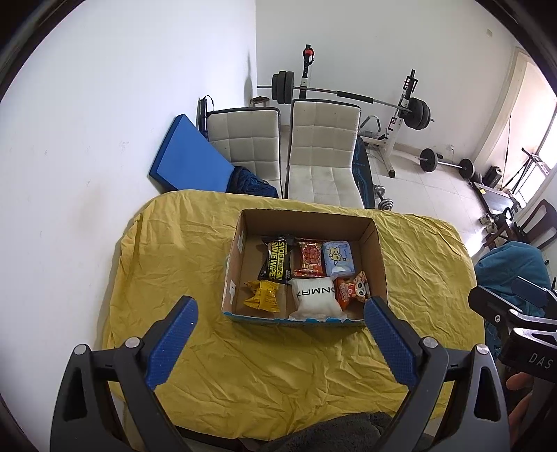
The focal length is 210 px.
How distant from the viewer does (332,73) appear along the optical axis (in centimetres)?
155.1

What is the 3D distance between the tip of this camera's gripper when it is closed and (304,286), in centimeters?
34.7

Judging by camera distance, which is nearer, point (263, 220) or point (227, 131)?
point (263, 220)

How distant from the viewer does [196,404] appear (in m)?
0.34

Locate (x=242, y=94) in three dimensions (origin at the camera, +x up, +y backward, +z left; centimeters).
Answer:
(115.4, -144.7, 30.3)

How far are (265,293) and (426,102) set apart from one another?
251.6 cm

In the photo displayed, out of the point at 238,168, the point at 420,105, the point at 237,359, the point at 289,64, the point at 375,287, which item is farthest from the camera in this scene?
the point at 289,64

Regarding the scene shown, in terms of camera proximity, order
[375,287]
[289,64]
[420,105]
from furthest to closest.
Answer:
[289,64]
[420,105]
[375,287]

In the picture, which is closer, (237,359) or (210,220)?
(237,359)

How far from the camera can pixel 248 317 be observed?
0.39m

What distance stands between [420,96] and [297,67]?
4.377 ft

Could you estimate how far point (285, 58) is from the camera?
5.047 ft

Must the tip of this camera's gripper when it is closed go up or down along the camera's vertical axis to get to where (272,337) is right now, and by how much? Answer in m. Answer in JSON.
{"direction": "down", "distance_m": 0.195}

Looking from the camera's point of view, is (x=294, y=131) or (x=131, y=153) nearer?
(x=131, y=153)

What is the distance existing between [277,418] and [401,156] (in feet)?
8.83

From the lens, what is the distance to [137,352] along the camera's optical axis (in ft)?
0.20

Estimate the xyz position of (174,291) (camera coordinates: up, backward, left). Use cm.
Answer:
(-14.1, -48.4, 26.6)

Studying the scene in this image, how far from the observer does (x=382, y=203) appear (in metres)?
1.55

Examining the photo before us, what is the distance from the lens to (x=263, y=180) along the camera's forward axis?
114.7 centimetres

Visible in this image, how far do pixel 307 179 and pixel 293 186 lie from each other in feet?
0.34

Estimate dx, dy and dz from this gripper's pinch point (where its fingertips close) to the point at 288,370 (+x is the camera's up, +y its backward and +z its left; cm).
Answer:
(-26.1, -27.3, -2.0)

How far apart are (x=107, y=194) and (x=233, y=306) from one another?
0.46 meters

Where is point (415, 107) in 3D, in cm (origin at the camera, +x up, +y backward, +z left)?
(117.6, -139.0, -124.4)

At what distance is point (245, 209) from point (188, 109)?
646mm

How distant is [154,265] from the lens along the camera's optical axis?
51.6cm

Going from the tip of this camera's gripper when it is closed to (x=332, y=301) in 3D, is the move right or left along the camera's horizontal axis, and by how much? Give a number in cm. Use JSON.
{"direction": "right", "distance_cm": 11.5}

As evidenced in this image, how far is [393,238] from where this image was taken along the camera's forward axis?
59.7 centimetres
